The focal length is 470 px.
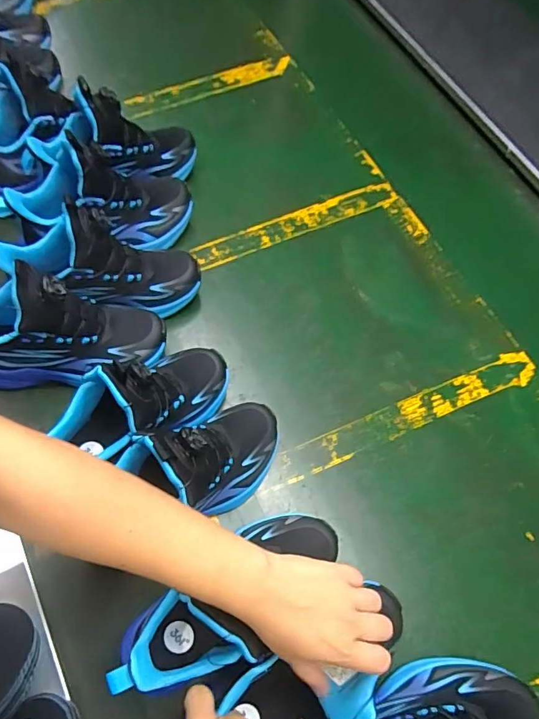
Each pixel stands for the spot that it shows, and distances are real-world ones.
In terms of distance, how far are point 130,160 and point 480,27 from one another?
2.204 feet

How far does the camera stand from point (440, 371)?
1.972 feet

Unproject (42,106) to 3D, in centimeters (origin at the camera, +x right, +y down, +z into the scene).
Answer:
(-28.6, -29.9, 60.1)

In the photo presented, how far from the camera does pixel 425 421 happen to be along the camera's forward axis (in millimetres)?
567

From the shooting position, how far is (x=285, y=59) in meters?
0.873

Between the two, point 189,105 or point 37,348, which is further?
point 189,105

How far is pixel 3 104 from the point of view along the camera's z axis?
59.3 cm

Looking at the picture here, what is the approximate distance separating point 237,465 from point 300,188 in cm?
43.5

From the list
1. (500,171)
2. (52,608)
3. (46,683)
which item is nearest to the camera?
(46,683)

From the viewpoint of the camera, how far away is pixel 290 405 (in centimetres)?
55.0

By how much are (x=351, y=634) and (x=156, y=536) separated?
0.156 m

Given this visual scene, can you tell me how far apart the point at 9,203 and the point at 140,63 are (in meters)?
0.584

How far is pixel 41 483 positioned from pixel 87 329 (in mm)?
278

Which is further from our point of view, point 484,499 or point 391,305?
point 391,305

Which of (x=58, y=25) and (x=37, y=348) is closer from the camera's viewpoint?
(x=37, y=348)

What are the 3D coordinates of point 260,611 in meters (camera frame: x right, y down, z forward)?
(-0.008, 0.172, 0.293)

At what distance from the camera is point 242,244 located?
0.663 meters

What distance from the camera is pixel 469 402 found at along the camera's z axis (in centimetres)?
58.7

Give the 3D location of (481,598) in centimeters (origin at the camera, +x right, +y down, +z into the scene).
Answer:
(20.7, 24.6, 47.5)

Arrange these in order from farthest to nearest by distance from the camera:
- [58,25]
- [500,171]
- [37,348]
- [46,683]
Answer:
[58,25] > [500,171] > [37,348] > [46,683]

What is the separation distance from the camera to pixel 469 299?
26.11 inches

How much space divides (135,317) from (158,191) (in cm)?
18.5

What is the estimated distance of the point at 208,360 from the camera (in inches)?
20.04
